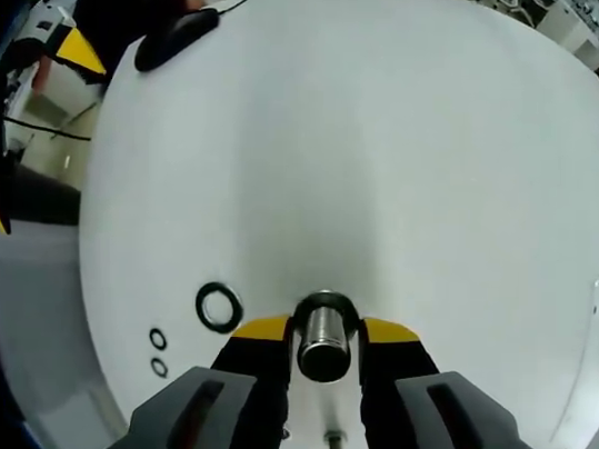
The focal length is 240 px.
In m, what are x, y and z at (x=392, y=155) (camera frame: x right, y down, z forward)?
(0.062, -0.046, 0.143)

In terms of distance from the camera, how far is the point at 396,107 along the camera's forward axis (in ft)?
0.48

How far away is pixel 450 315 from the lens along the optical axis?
12.6 cm

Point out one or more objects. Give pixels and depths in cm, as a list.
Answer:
- large bolt (326, 339): 7.7 cm

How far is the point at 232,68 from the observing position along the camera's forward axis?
0.17 metres

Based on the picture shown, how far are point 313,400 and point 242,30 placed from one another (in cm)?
32.8

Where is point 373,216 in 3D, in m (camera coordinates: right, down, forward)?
(0.046, -0.005, 0.140)

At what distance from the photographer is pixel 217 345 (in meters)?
0.14

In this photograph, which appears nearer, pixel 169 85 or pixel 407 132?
pixel 407 132

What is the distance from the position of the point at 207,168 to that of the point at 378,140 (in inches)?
4.76

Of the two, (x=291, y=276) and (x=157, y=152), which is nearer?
(x=291, y=276)

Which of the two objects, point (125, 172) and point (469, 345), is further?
point (125, 172)

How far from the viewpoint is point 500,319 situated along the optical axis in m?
0.12

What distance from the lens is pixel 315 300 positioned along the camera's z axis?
129mm

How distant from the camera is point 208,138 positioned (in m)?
0.16

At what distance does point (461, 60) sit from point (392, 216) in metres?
0.18

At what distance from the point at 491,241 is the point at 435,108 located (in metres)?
0.11

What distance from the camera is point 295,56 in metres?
0.16
